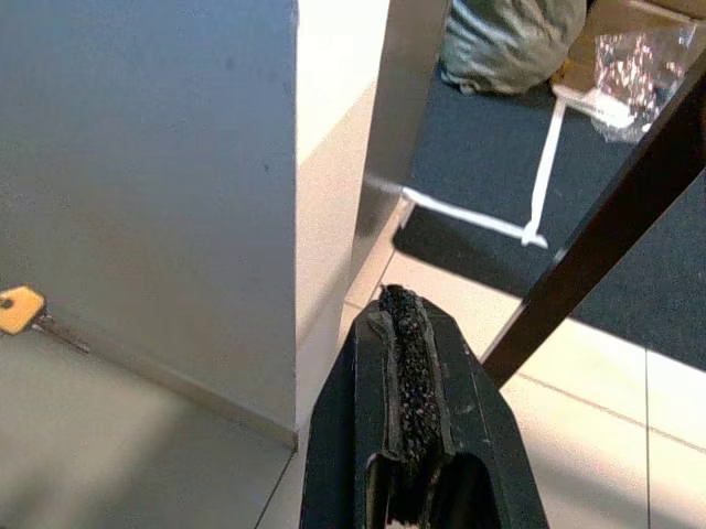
Figure out whether point <667, 402> or point <153, 112> is nearer the camera.
point <153, 112>
Figure out whether point <618, 364> or point <566, 258> is nearer the camera.
point <566, 258>
Figure out whether point <445, 181> or point <674, 132> is nearer the camera.
point <674, 132>
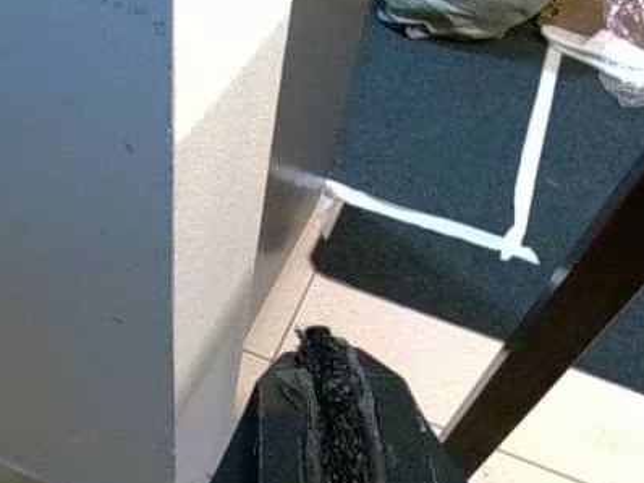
Figure out whether point <552, 200> or point <152, 321> is nearer the camera.
point <152, 321>
Figure out whether point <465, 196> or point <406, 433> is nearer the camera.
point <406, 433>
Figure out whether point <639, 349> or point <439, 17> is nearer the camera.
point <639, 349>
